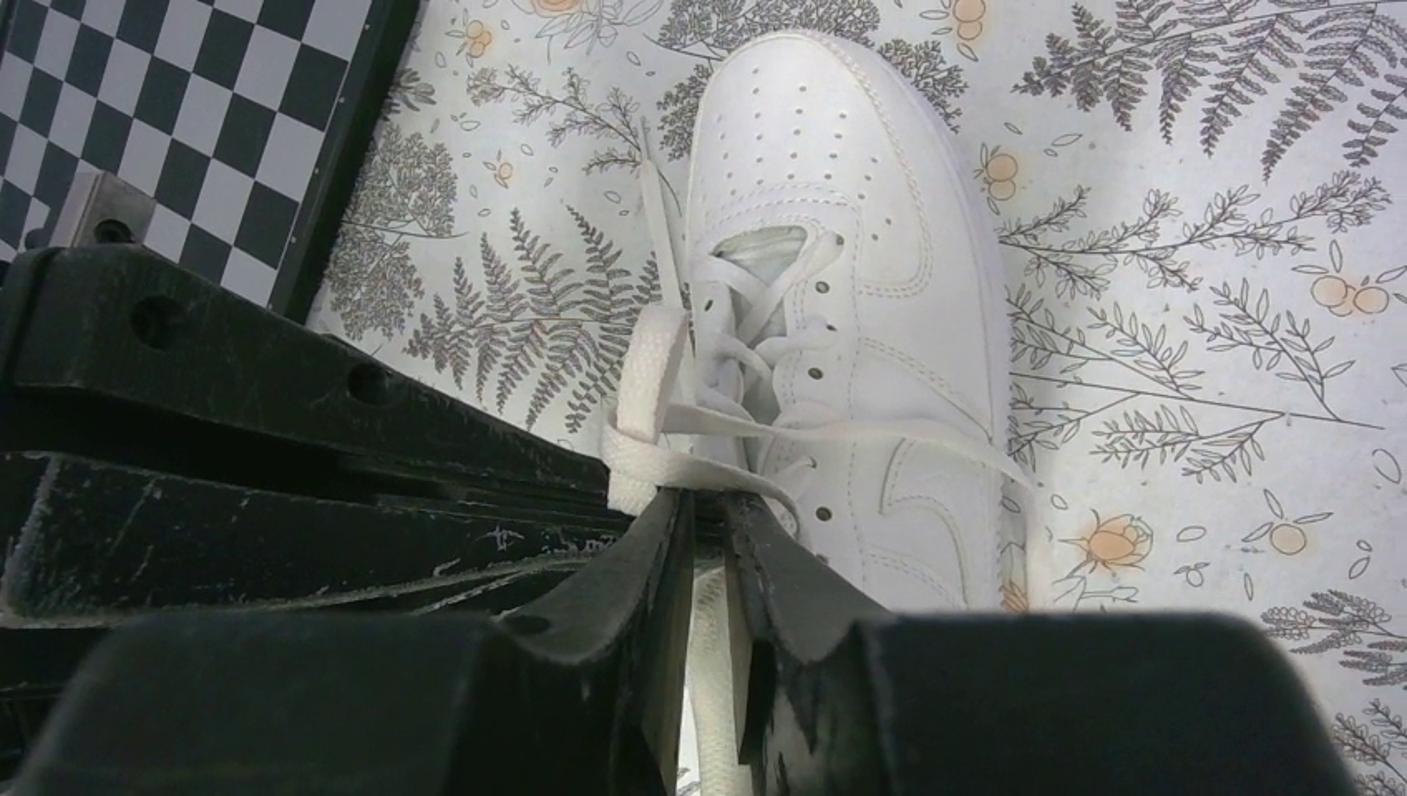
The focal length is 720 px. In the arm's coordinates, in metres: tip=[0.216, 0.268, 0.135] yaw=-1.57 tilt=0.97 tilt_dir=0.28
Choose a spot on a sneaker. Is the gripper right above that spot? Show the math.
Sneaker: pixel (842, 264)
Spot straight below the gripper: (706, 494)
Gap right in the picture ≈ 0.017 m
Gap up in the picture ≈ 0.059 m
Picture right, in the arm's axes = (cos(yaw), sin(yaw)) = (cos(-1.57), sin(-1.57)) = (0.001, -1.000)
Picture up, in the arm's axes = (-sin(yaw), cos(yaw)) = (1.000, 0.001)
Move = gap right × picture right + gap up × picture up = 0.017 × (0.001, -1.000) + 0.059 × (1.000, 0.001) = (0.059, -0.017) m
Goal = tip + move = (0.216, 0.268) + (0.059, -0.017) = (0.275, 0.251) m
Distance to move = √(0.059² + (-0.017)²) = 0.061 m
Lined up (within 0.02 m)? 0.061 ≥ 0.02, so no
